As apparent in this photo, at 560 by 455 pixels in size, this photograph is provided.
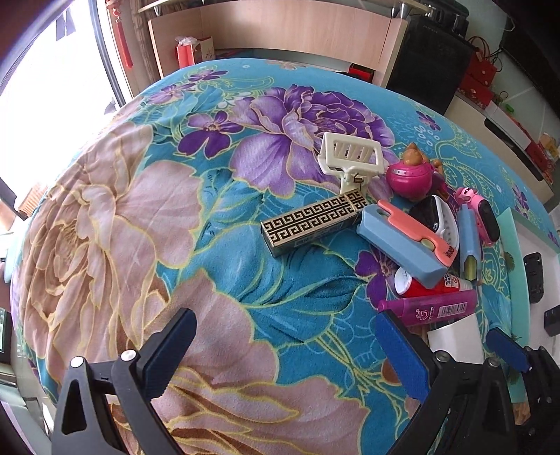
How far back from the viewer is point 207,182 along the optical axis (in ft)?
0.530

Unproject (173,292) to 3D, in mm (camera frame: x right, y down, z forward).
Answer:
(-71, 29, 123)

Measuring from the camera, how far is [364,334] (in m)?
0.119

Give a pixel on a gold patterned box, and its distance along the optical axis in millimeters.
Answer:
(312, 222), 136 millimeters

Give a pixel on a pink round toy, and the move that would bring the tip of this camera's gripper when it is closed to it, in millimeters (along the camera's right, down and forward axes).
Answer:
(410,177), offset (101, -90, 14)

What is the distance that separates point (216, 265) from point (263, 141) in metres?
0.127

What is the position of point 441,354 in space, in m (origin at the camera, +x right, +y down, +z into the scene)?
(0.066, 0.045, 0.064)

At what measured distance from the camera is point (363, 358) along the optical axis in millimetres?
112

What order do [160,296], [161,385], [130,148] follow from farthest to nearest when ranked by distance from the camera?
[130,148]
[160,296]
[161,385]

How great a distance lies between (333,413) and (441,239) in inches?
5.12

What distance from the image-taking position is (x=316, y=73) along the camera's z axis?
0.277m

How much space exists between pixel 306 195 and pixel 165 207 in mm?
112

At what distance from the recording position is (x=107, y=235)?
5.29 inches

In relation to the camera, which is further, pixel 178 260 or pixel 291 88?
pixel 291 88

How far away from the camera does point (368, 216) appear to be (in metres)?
0.130

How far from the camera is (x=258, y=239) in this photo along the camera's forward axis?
0.143 metres

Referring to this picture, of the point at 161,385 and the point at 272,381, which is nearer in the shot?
the point at 161,385

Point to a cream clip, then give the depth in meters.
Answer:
(350, 158), 0.154 meters

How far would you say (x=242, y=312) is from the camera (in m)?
0.122

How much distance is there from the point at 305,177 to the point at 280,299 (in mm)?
102
